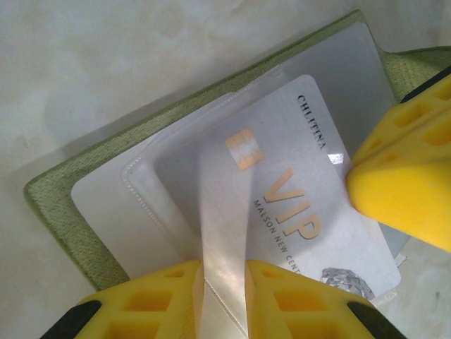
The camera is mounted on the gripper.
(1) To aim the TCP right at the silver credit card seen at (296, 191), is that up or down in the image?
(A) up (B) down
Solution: A
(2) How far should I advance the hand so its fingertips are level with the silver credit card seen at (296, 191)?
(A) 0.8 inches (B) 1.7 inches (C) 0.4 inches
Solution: C
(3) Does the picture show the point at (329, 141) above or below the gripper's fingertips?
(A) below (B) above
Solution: B
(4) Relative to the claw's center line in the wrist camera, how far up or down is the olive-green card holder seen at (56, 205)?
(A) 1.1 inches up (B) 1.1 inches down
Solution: A
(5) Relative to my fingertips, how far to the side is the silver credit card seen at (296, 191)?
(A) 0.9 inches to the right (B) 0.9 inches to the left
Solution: A
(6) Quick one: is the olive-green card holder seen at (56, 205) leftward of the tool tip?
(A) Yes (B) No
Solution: A
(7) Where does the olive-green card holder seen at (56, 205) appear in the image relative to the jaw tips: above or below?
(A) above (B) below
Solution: A
